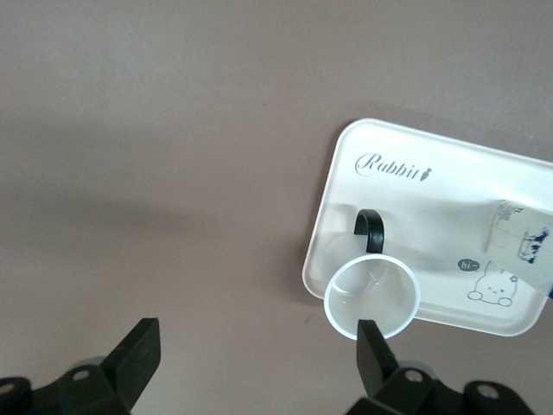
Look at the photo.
Operator: What's the depth of the tray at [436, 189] in this frame (centimetres)?
Robot: about 38.9 centimeters
Operator: What's the depth of the cup at [371, 285] in this frame (centimetres)?
Robot: about 41.7 centimeters
Operator: For the tray, what's the left/right correction for the gripper (centimetres)?
Robot: 19.4 centimeters right
Operator: How far laterally do the gripper fingers have to travel to be aligned with the cup at [371, 285] (centimetres)?
Robot: 12.5 centimeters right
